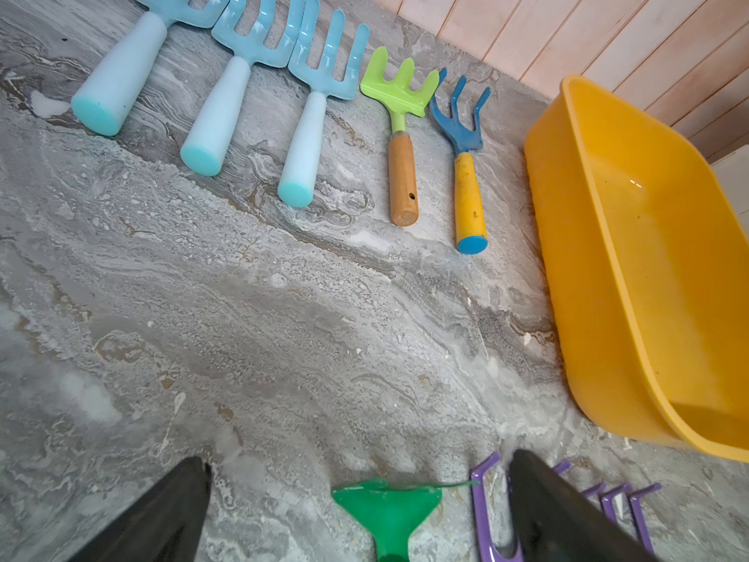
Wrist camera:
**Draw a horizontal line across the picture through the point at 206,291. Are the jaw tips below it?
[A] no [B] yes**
B

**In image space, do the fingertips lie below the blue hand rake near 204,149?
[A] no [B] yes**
B

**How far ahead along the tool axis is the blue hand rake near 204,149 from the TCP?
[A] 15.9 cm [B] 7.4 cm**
A

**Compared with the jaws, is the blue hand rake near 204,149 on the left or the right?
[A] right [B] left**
B

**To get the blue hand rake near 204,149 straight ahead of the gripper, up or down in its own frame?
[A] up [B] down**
A

